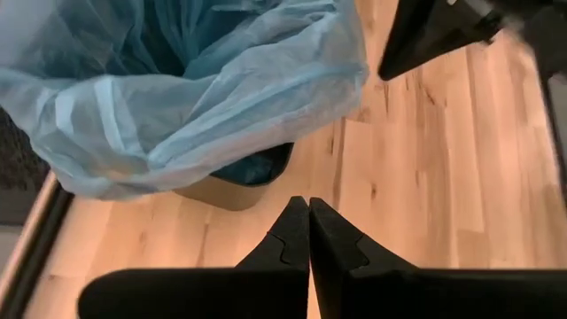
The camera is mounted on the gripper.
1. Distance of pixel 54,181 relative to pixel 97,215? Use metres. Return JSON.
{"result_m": 0.072}
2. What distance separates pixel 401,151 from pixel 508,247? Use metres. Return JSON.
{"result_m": 0.206}
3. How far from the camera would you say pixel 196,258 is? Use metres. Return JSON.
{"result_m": 0.372}
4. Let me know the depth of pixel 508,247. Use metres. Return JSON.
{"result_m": 0.419}
